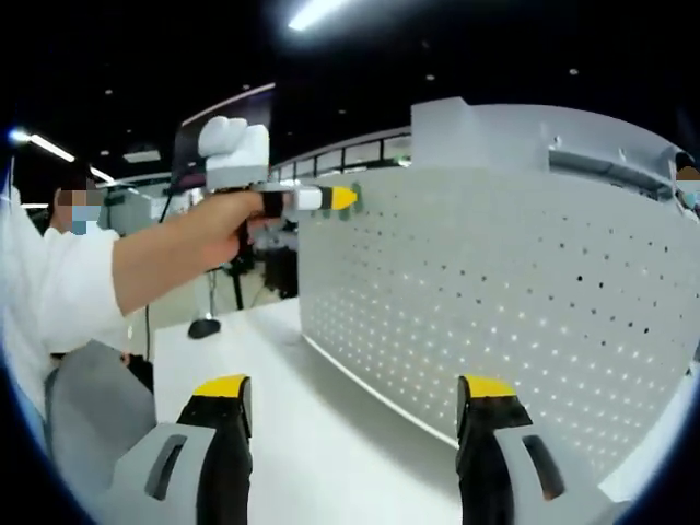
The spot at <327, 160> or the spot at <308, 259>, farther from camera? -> the spot at <327, 160>
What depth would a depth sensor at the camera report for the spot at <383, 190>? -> roughly 1.0 feet
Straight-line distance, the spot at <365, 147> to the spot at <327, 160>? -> roughly 3.3 feet
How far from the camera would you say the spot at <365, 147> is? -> roughly 13.3 feet
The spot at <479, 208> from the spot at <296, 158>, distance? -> roughly 18.8 feet
